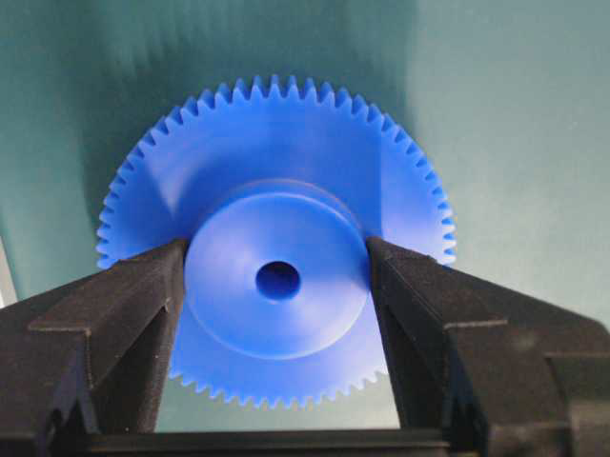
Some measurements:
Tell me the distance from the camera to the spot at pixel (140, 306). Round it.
13 centimetres
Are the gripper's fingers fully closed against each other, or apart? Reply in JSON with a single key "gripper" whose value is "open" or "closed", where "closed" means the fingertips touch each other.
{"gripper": "open"}
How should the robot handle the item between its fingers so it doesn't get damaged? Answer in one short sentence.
Grip it firmly by the raised round hub and avoid knocking the fine teeth around its rim.
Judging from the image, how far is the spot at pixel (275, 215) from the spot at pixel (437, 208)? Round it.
4 centimetres
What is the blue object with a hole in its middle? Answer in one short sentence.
It is a gear with a raised round hub.
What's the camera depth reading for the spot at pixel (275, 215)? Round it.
15 centimetres
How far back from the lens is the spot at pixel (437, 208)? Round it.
16 centimetres
